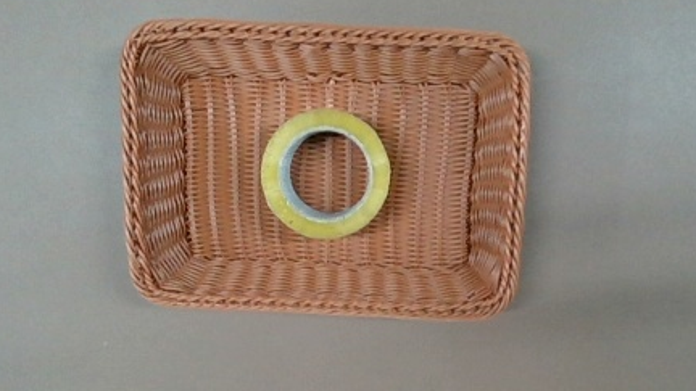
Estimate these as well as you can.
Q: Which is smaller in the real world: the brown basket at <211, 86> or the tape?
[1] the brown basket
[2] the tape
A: [2] the tape
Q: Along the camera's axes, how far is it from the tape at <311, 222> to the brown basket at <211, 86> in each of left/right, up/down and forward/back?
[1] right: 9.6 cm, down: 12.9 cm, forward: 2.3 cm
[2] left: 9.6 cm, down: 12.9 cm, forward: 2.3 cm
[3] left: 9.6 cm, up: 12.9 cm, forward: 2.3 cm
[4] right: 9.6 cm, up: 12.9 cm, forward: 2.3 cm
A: [3] left: 9.6 cm, up: 12.9 cm, forward: 2.3 cm
